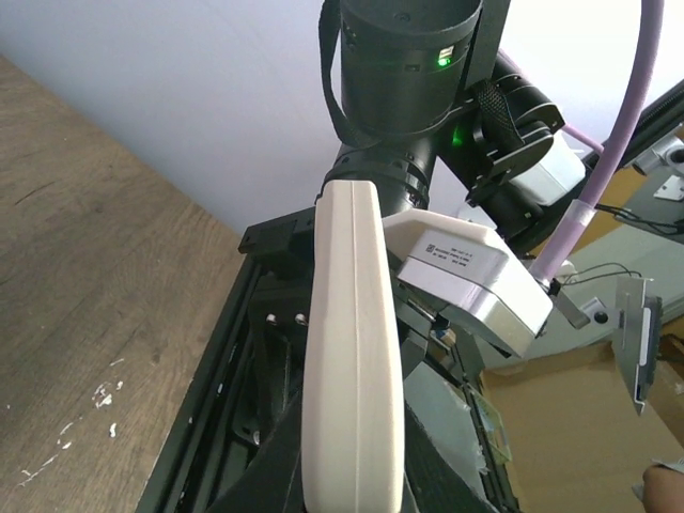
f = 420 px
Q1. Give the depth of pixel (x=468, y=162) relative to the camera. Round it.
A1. 25 cm.

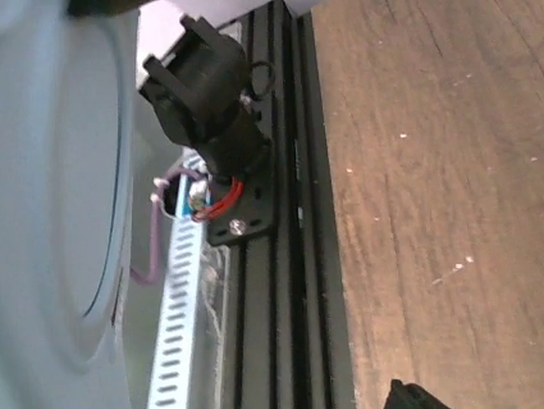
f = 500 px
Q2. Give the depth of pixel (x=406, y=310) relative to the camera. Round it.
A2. 35 cm.

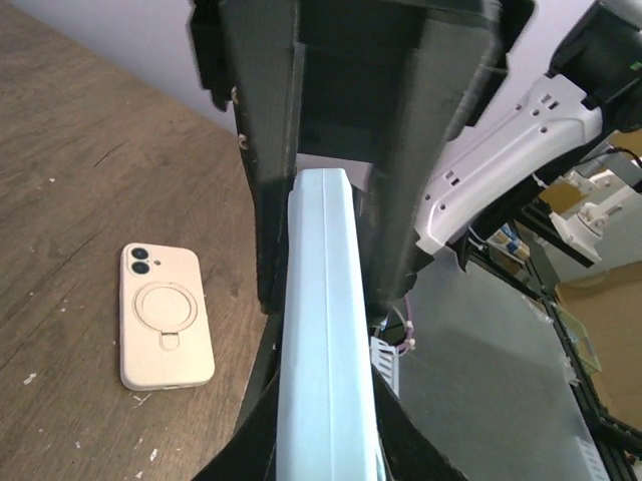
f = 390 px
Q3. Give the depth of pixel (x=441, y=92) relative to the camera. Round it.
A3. 10 cm.

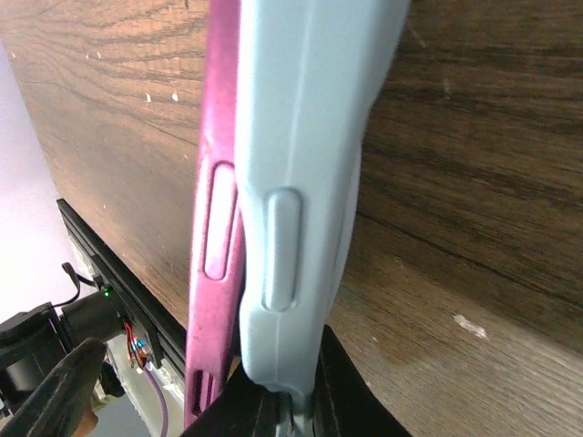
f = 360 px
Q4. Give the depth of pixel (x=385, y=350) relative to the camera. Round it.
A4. 13 cm.

